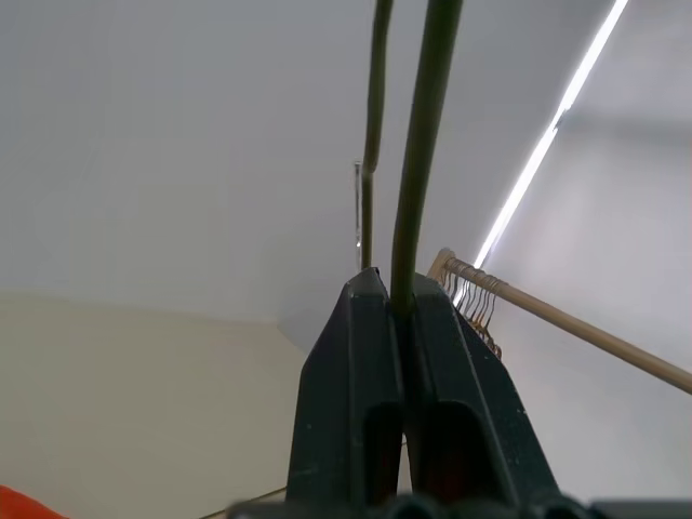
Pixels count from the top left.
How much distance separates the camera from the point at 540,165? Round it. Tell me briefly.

121 cm, roughly.

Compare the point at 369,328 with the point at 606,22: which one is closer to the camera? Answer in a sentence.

That's the point at 369,328.

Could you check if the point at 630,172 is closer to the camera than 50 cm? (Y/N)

N

